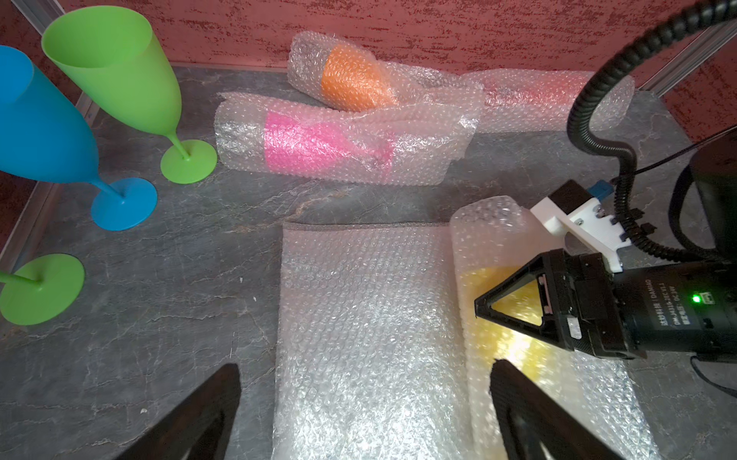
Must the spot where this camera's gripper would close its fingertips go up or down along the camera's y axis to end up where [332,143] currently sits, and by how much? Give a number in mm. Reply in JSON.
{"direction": "up", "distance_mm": 151}

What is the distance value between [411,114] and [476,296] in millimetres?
218

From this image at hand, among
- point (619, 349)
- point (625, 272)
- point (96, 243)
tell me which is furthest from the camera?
point (96, 243)

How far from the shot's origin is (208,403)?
77 mm

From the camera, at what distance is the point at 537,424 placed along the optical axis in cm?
7.1

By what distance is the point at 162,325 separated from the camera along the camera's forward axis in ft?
0.948

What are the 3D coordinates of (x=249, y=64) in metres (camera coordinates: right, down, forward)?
(-0.225, -0.295, 0.499)

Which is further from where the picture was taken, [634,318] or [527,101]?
[527,101]

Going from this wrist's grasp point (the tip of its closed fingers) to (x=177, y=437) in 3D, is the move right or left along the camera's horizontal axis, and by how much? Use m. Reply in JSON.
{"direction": "left", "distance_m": 0.047}

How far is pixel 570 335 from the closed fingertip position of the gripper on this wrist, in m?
0.173

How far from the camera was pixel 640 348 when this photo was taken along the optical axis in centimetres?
18.4

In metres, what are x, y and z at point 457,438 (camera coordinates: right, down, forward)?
(0.099, 0.212, 0.277)

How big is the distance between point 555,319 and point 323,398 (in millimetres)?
232

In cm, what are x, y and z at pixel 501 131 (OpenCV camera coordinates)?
(23.9, -16.0, 45.7)

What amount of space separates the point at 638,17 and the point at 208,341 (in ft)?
2.847

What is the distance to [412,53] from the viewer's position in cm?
50.5

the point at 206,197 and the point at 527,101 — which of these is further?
the point at 527,101

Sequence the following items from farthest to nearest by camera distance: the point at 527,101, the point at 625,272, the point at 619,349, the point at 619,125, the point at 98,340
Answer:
1. the point at 619,125
2. the point at 527,101
3. the point at 98,340
4. the point at 625,272
5. the point at 619,349

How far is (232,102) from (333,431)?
0.369 meters

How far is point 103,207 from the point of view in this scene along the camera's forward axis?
333mm

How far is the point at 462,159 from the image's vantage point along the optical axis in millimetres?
446

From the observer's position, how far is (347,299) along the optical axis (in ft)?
1.055

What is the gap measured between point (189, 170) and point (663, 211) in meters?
0.782

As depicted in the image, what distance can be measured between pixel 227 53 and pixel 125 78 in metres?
0.305

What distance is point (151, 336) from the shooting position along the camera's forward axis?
0.283m

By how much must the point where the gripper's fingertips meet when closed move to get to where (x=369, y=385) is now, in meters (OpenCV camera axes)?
(0.005, 0.113, 0.192)

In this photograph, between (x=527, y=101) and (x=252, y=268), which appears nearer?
(x=252, y=268)
